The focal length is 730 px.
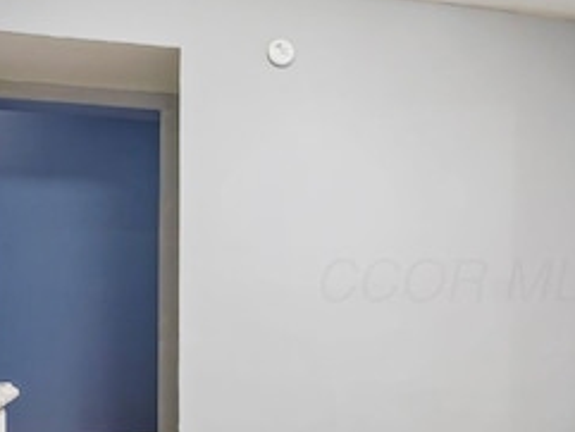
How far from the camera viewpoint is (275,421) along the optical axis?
3.06 metres

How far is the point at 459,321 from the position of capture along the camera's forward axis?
125 inches

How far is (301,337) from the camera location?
3.10m

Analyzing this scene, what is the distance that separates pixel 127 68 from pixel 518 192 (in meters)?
1.81

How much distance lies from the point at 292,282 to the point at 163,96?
51.8 inches

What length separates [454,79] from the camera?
324cm

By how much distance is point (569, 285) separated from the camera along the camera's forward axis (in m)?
3.23

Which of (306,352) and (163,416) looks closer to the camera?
(306,352)

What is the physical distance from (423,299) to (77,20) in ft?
5.65

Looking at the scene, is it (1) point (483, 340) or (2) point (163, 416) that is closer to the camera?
(1) point (483, 340)

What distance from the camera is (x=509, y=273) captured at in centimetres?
321

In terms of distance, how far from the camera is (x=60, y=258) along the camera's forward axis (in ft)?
17.1

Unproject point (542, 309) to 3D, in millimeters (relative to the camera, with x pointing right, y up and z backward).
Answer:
(1169, -426, -3211)

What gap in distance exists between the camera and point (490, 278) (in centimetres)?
320

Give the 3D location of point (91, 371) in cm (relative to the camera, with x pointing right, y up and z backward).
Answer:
(-121, -102, -515)

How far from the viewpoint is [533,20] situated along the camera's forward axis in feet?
10.8

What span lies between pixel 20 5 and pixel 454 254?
1905 millimetres

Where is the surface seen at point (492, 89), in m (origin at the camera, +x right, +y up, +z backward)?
(0.92, 0.57, -3.25)

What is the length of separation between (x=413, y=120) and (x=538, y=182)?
2.12ft

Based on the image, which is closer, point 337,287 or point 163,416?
point 337,287

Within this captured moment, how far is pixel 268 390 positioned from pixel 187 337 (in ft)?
1.25
